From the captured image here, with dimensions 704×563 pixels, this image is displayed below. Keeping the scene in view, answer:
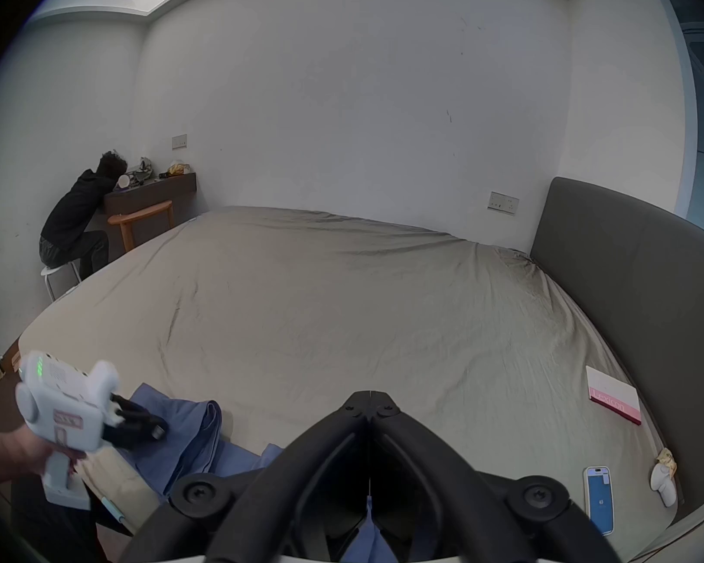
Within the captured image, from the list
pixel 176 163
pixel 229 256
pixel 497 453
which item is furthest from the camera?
pixel 176 163

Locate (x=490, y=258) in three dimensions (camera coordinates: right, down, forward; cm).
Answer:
(65.8, -11.3, 104.9)

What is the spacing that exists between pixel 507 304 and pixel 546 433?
47.7cm

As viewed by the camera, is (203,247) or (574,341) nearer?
(574,341)

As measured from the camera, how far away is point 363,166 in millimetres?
1239

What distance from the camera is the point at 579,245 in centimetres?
73.9

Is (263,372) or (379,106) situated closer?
(263,372)

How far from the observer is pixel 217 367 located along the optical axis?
0.423 meters

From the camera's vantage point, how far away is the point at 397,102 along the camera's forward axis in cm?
103.9

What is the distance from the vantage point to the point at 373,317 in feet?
1.989

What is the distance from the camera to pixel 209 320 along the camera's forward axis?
1.763 feet

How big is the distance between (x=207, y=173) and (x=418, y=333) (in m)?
1.698

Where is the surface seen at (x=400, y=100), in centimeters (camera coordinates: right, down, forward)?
(22.7, -93.3, 103.2)

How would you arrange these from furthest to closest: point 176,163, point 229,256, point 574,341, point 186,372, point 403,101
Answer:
point 176,163, point 403,101, point 229,256, point 574,341, point 186,372

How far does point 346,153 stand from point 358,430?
4.487 ft

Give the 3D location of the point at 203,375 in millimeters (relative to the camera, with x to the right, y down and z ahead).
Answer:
(-292, 177, 402)

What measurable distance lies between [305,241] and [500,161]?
108.0 centimetres

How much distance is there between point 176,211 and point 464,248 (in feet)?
6.765

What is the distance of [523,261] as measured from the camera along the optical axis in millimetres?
1079

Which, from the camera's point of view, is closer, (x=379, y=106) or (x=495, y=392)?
(x=495, y=392)

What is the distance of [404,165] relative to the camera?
1.190 meters

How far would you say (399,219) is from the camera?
4.364ft

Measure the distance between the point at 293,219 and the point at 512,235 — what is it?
1.236 meters
